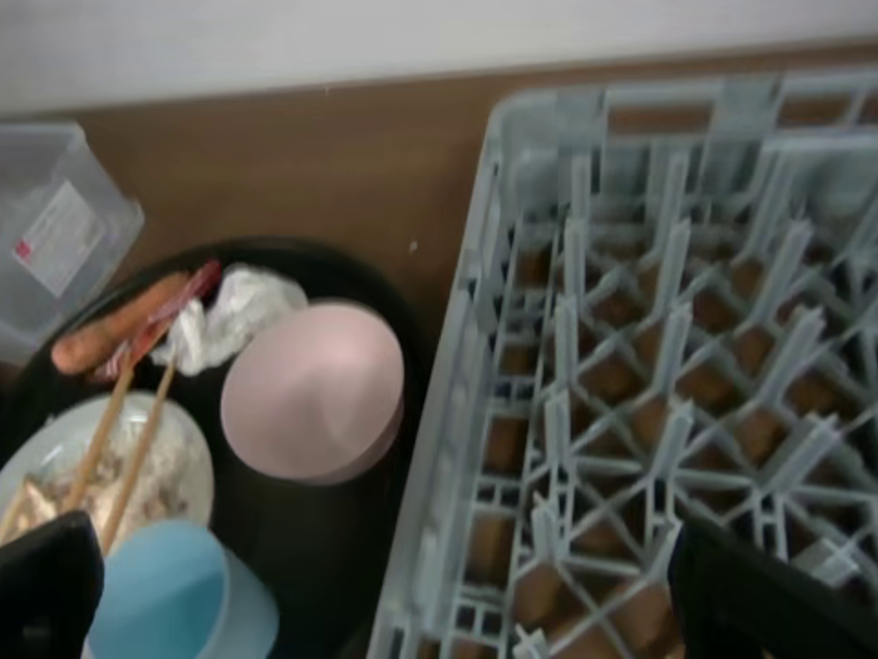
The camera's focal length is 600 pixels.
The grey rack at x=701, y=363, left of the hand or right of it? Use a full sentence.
To bring the tool in line with the grey rack, nudge it right.
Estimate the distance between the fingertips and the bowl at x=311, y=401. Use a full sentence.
The gap from the gripper tips to the bowl at x=311, y=401 is around 32.2 cm.
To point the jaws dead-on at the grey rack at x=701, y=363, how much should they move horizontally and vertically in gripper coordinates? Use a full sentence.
Move the gripper 19.1 cm to the right and 9.4 cm down.
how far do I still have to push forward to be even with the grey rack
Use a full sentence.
Along the tool axis, the grey rack sits beyond the tool tip by 24.0 cm.
